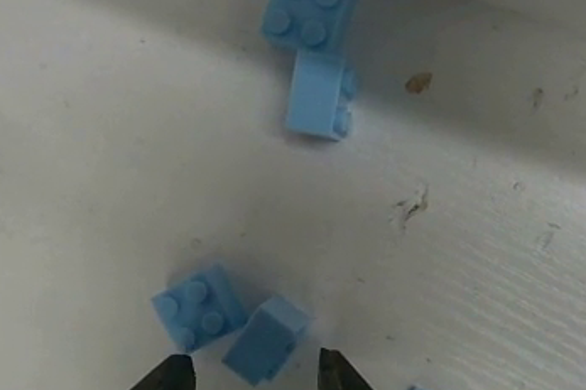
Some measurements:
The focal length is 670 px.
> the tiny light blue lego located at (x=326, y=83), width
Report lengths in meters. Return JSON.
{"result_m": 0.013}
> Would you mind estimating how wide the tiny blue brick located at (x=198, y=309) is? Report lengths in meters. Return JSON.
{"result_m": 0.018}
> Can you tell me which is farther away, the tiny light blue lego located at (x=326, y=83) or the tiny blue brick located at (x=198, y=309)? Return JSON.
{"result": "tiny blue brick"}
